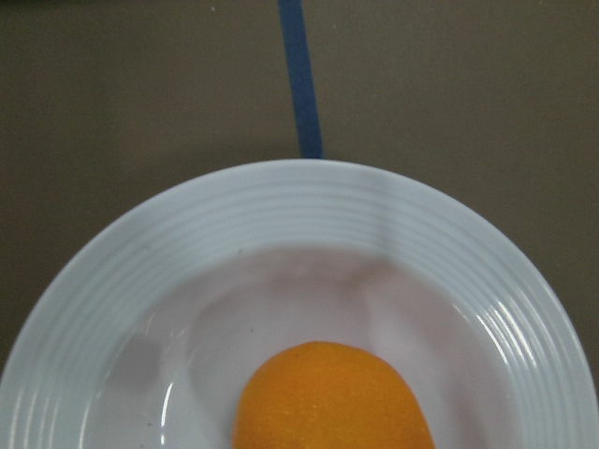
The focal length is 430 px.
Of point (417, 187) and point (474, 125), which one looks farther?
point (474, 125)

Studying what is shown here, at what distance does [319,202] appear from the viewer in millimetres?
158

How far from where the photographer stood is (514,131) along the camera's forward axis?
0.199 m

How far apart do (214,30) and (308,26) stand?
0.041 meters

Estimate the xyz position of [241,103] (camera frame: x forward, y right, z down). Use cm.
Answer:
(19.0, -2.5, -5.4)

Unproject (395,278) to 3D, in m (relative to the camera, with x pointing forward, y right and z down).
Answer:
(0.170, 0.038, 0.020)

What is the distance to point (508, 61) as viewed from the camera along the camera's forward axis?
0.199 meters

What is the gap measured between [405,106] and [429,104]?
0.035 ft

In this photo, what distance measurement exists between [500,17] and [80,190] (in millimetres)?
202

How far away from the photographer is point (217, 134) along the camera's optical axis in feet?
0.623

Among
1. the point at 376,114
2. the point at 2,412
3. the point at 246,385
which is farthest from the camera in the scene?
the point at 376,114

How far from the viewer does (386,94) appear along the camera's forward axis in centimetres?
19.5

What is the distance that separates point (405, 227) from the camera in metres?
0.161

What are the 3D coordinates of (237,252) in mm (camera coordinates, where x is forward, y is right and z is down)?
(161, -23, 10)

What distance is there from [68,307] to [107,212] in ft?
0.163

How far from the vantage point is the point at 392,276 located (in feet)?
0.557

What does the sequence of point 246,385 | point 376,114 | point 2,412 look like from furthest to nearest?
point 376,114 → point 246,385 → point 2,412

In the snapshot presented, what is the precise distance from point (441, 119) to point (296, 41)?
7.4cm

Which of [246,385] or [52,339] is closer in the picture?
[52,339]

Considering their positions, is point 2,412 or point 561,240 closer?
point 2,412

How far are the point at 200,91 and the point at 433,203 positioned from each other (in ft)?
0.358

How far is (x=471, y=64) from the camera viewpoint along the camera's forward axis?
0.197m

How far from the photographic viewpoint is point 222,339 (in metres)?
0.175
